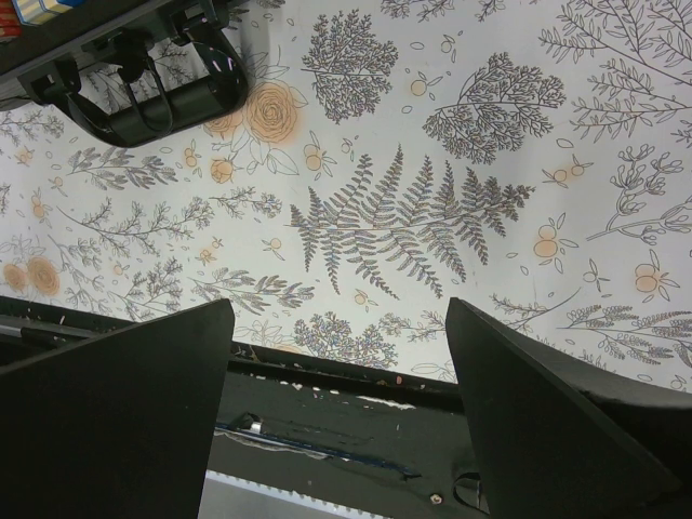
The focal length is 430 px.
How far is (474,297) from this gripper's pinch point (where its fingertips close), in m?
0.153

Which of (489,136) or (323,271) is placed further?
(323,271)

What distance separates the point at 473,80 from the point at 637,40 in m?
0.079

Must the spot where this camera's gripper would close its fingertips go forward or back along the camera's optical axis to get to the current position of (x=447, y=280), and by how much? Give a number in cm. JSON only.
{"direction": "forward", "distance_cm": 12.8}

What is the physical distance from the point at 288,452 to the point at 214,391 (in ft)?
0.870

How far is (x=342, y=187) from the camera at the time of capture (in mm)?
281

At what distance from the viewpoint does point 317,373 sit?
1.107ft

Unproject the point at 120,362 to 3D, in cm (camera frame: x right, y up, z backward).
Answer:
(-4.3, -2.0, -8.1)

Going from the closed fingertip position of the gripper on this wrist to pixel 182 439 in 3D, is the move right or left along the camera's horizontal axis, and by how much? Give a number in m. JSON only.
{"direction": "left", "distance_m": 0.037}

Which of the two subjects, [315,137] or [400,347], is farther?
[400,347]

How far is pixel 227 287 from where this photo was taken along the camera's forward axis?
336mm

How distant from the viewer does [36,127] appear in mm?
348

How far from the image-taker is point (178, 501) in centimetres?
10.0

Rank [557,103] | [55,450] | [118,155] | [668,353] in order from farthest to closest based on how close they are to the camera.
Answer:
[118,155], [668,353], [557,103], [55,450]

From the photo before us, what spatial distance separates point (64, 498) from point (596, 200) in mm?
263

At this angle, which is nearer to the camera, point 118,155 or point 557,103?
point 557,103

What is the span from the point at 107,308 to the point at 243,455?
0.183 m

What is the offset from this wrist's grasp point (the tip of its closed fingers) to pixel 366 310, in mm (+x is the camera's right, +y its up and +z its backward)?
(18, -18, -154)

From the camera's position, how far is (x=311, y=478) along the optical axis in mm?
362

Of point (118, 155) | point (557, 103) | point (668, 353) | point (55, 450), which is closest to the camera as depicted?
point (55, 450)

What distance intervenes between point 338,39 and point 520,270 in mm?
179

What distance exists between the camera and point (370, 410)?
0.327 m

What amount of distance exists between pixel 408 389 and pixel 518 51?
232mm

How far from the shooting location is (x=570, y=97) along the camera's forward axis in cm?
22.6

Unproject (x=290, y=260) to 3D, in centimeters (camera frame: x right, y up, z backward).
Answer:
(-3.9, 0.1, -31.0)

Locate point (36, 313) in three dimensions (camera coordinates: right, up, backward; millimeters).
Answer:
(-319, -54, -434)

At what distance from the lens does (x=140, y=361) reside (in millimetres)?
87
